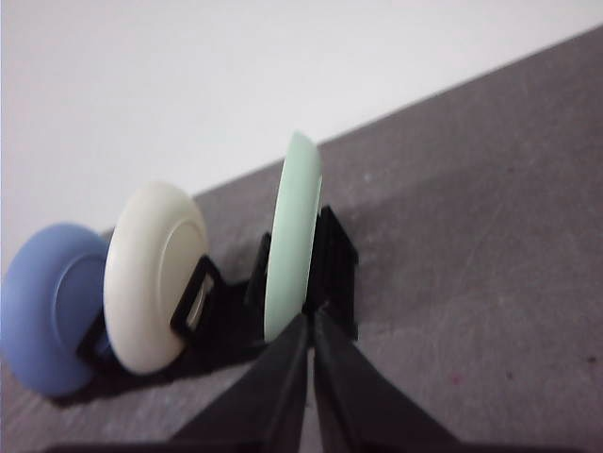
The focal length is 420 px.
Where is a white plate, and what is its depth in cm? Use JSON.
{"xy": [157, 245], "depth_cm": 39.3}
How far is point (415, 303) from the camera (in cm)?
39.0
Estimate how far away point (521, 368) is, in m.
0.301
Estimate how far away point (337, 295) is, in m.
0.386
